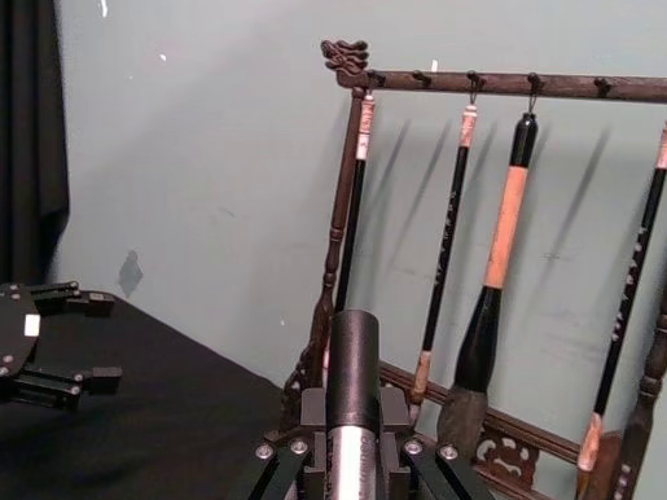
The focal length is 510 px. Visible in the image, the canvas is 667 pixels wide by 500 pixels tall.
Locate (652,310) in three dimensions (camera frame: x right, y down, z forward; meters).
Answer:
(0.219, 0.041, 0.350)

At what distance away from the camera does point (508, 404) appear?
418 mm

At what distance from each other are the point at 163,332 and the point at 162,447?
0.925 feet

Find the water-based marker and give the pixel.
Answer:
[354, 415]

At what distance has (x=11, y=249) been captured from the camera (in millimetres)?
890

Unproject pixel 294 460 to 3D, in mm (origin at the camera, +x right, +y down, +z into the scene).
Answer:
(-10, 55, 135)

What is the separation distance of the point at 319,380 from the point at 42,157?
0.730m

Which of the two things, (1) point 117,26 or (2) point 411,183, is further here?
(1) point 117,26

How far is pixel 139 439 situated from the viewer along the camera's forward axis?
452mm

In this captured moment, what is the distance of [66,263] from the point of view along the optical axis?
3.125 feet

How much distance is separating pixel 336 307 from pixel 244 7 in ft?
1.289

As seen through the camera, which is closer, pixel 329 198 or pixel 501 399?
pixel 501 399

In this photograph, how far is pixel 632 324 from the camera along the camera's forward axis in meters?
0.359

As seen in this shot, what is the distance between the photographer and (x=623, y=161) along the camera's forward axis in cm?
35.5

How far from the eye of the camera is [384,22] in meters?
0.477

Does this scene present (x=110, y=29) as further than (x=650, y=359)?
Yes

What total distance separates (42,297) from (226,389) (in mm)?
254

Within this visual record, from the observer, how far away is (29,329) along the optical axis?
331 mm
